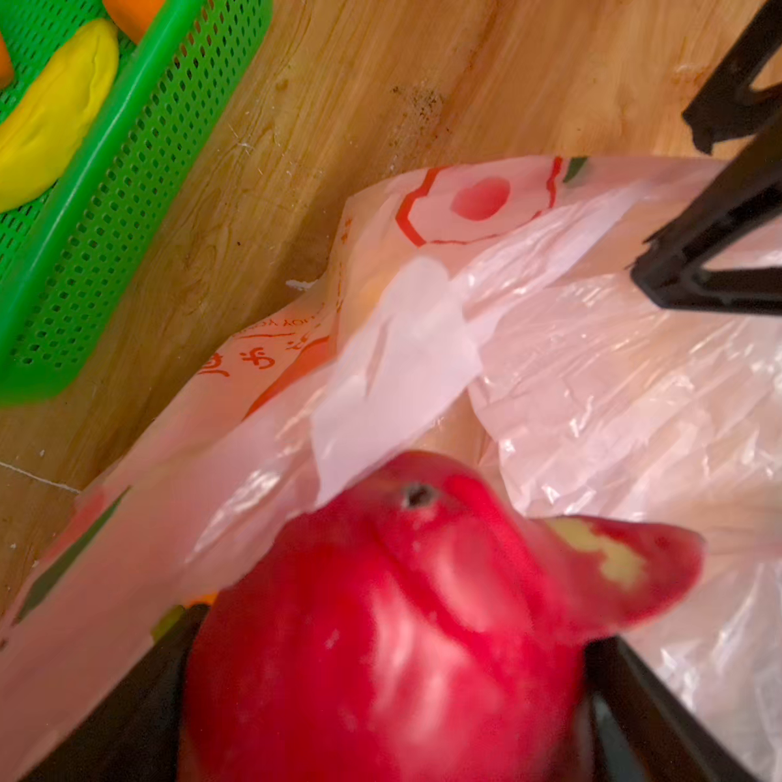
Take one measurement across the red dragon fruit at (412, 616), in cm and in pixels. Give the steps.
Physical size: about 8.2 cm
Edge pixels: (206, 616), (653, 616)
Apparent size = 653 - 206 = 447 px
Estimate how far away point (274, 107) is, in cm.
29.3
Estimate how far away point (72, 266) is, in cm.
21.9
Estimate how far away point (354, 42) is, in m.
0.296
